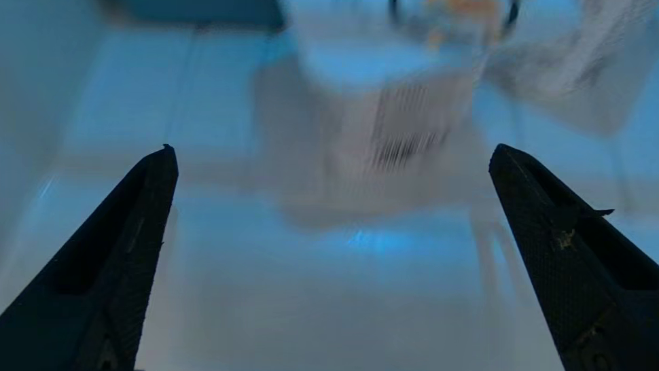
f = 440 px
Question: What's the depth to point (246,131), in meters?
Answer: About 0.172 metres

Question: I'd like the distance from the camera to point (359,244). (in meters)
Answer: About 0.154 metres

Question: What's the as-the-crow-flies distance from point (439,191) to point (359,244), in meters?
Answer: About 0.038 metres

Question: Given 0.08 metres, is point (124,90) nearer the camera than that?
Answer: No

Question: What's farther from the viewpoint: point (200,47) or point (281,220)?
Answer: Point (200,47)

